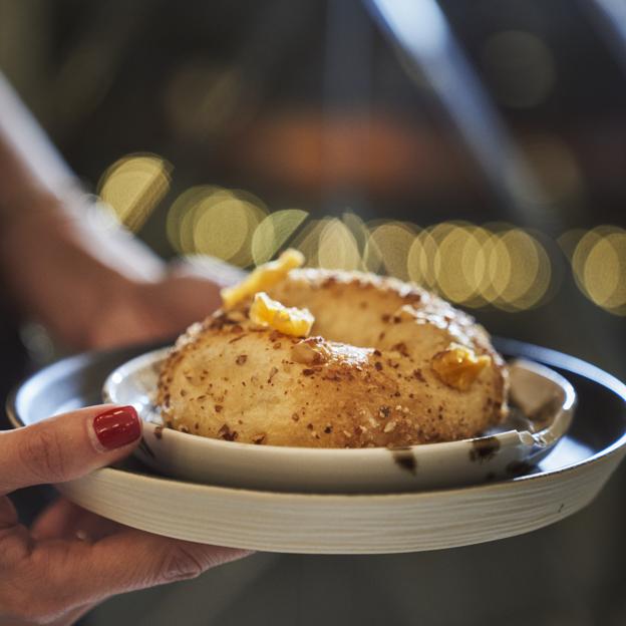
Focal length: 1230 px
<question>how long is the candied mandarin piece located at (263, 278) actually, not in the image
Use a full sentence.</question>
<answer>A ruler laid along the candied mandarin piece located at (263, 278) would read about 1.4in.</answer>
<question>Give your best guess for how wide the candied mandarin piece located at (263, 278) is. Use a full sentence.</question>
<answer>Width-wise, the candied mandarin piece located at (263, 278) comes in at 0.3in.</answer>
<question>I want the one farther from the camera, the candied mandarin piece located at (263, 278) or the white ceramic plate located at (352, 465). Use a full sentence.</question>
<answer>Of the two, the candied mandarin piece located at (263, 278) and the white ceramic plate located at (352, 465), the farther is the candied mandarin piece.</answer>
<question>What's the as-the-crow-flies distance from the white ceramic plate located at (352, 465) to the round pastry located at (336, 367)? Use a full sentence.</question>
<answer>The white ceramic plate located at (352, 465) and the round pastry located at (336, 367) are 1.6in apart.</answer>
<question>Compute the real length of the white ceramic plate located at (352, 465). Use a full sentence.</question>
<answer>Physically, the white ceramic plate located at (352, 465) is about 5.1in in length.</answer>
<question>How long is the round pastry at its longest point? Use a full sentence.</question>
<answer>The longest visible dimension of the round pastry is 4.4in.</answer>
